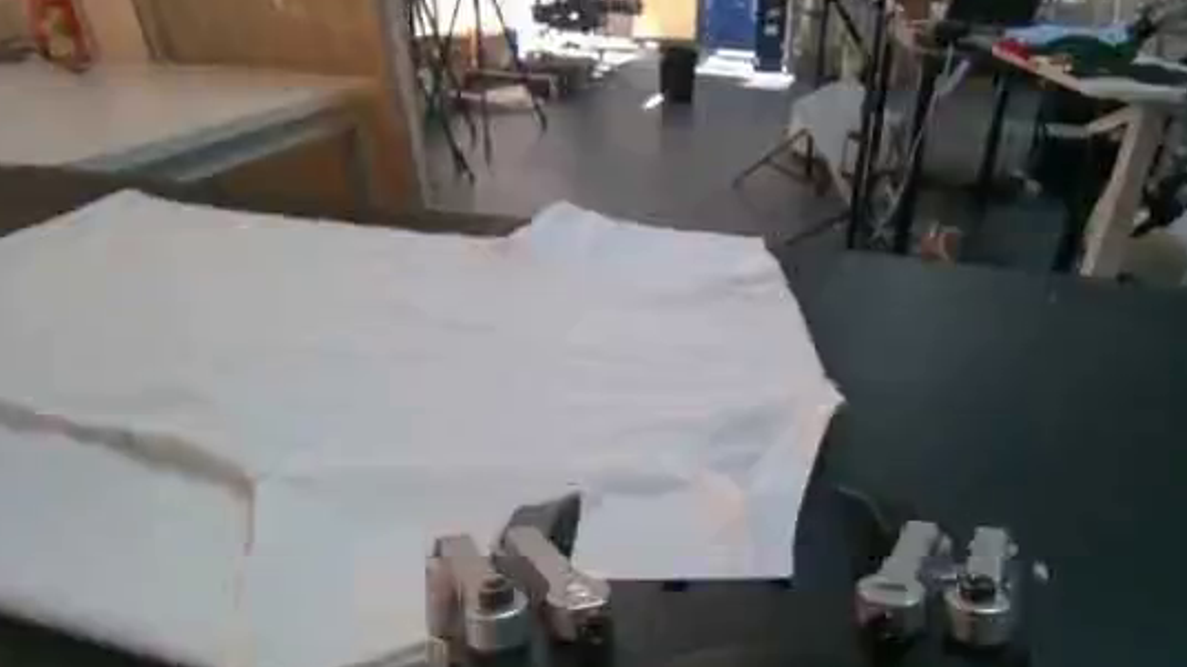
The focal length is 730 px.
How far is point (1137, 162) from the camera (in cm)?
145.1
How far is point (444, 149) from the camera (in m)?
3.756
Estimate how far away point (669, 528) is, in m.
0.296
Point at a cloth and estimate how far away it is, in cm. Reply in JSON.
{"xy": [390, 380], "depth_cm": 38.6}
